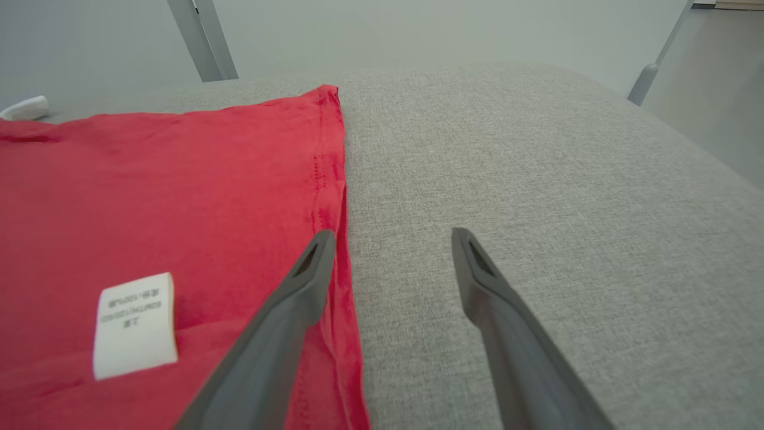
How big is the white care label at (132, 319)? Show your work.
True span ~ 3.1 cm
Opposite edges: (130, 282), (135, 370)
Span in pixels = sqrt((135 - 130)**2 + (370 - 282)**2) = 88 px
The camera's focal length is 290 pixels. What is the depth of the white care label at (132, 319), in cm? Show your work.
Distance from the camera = focal length * true span / span in pixels = 290 * 3.1 / 88 = 10.2 cm
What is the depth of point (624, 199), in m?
0.168
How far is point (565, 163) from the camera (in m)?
0.191
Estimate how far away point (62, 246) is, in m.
0.142
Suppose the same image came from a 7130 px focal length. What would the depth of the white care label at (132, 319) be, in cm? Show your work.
Distance from the camera = focal length * true span / span in pixels = 7130 * 3.1 / 88 = 251.2 cm
